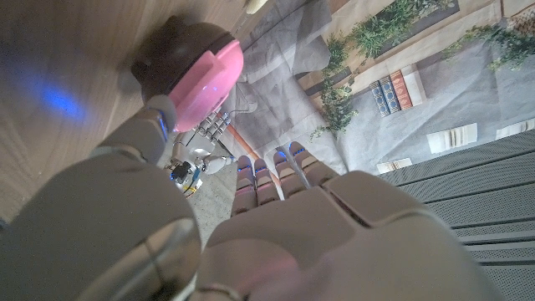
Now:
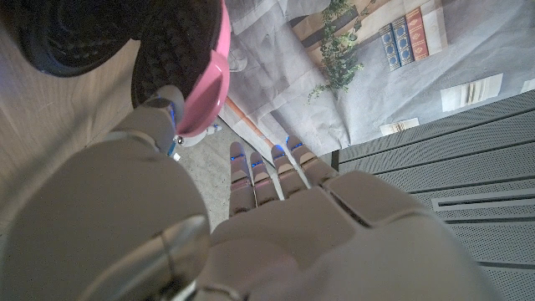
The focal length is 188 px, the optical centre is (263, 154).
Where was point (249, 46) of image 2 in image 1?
[260, 93]
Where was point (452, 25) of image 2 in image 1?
[428, 84]
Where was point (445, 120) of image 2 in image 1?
[435, 161]
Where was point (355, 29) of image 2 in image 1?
[350, 84]
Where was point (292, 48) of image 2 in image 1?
[296, 96]
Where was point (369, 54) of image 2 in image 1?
[363, 103]
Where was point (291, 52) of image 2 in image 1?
[295, 98]
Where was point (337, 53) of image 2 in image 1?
[335, 101]
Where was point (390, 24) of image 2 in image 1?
[378, 81]
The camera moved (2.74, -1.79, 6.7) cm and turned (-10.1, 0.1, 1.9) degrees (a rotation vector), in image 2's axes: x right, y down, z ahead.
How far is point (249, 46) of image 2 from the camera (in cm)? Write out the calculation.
Match in image 1: (260, 93)
Lens distortion: small, but non-square pixels can throw off triangulation
Depth ≈ 71.0 cm
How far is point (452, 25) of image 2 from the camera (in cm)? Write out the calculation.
Match in image 1: (428, 84)
Lens distortion: small, but non-square pixels can throw off triangulation
Depth ≈ 50.2 cm
